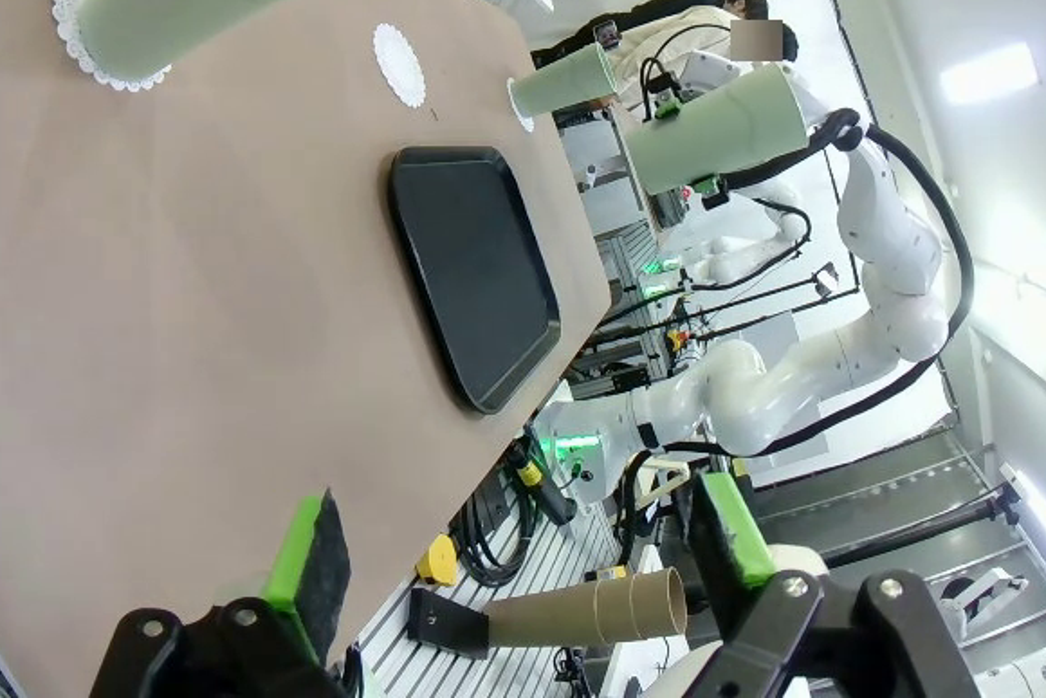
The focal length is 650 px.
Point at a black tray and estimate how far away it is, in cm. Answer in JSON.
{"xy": [457, 202], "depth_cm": 74.0}
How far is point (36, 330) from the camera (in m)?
0.221
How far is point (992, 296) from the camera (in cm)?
369.1
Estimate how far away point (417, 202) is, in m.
0.627
